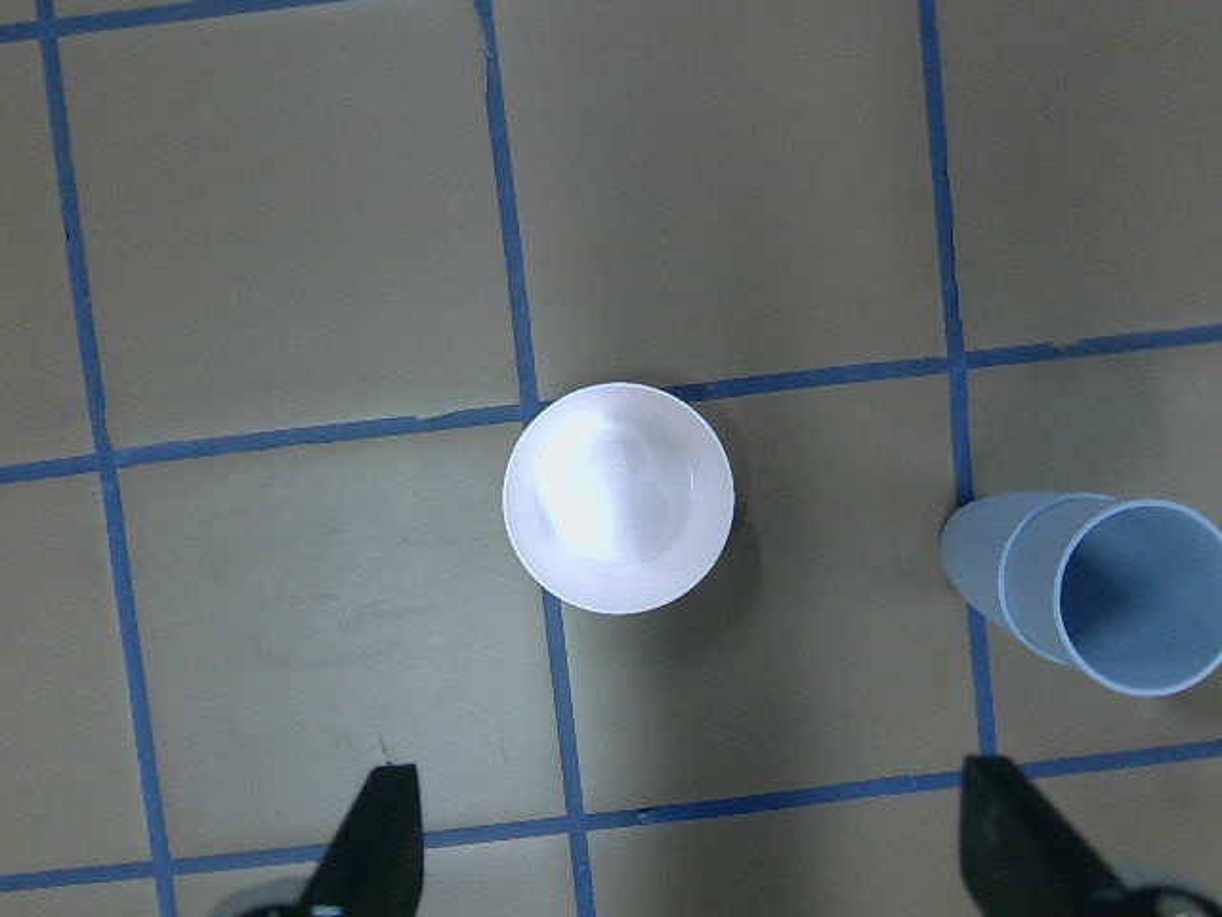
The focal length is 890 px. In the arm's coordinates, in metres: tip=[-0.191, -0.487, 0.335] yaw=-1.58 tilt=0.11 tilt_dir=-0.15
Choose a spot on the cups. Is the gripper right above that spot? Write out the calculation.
Cups: at (1100, 604)
Spot straight below the gripper: (634, 558)
Offset right in the image ≈ 0.229 m
Offset up in the image ≈ -0.020 m
Image right, in the arm's axes = (cos(yaw), sin(yaw)) = (cos(-1.58), sin(-1.58)) = (-0.009, -1.000)
Image up, in the arm's axes = (-sin(yaw), cos(yaw)) = (1.000, -0.009)
Move = offset right · image right + offset up · image up = 0.229 · (-0.009, -1.000) + (-0.020) · (1.000, -0.009) = (-0.022, -0.229) m
New position = tip + move = (-0.191, -0.487) + (-0.022, -0.229) = (-0.213, -0.716) m
Distance to move = √((-0.022)² + (-0.229)²) = 0.230 m
Lined up (within 0.02 m)? 0.230 ≥ 0.02, so no
